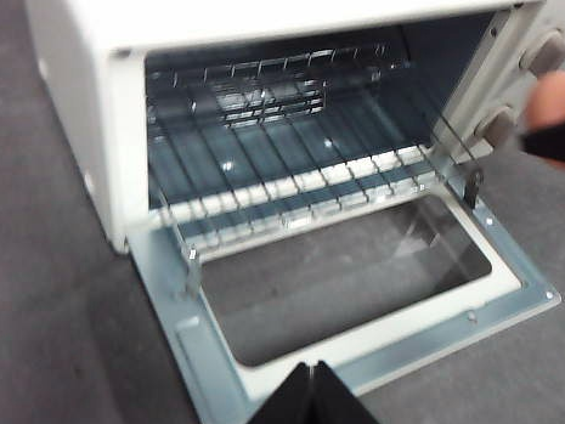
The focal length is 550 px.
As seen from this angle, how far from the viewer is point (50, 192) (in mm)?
447

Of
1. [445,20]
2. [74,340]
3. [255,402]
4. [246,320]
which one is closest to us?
[255,402]

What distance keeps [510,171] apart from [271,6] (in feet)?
1.219

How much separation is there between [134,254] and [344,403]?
0.307m

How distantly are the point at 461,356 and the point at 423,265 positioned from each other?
0.281 feet

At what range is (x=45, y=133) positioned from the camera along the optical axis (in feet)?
1.583

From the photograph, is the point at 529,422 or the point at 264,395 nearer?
the point at 264,395

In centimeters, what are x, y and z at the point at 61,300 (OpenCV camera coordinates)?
(-15.4, 6.2, 39.2)

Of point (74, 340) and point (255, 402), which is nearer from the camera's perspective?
point (255, 402)

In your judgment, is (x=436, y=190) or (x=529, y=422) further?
(x=436, y=190)

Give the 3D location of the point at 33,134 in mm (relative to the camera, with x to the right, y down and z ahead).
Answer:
(-207, -64, 480)

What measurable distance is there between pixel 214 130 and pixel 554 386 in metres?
0.351

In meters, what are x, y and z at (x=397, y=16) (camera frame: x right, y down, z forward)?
(0.066, -0.112, 0.321)

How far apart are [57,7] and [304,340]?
0.864 ft

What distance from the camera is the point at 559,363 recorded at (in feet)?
1.422

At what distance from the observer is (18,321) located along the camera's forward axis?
37.8cm

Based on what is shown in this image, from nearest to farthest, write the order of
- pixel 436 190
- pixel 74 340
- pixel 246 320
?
pixel 74 340
pixel 246 320
pixel 436 190

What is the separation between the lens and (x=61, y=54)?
34.0 centimetres

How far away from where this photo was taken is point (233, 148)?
0.483 m

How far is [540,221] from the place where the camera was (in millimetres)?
531

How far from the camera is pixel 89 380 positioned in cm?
36.1

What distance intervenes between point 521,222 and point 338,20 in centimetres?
32.1

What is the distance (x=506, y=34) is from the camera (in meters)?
0.391
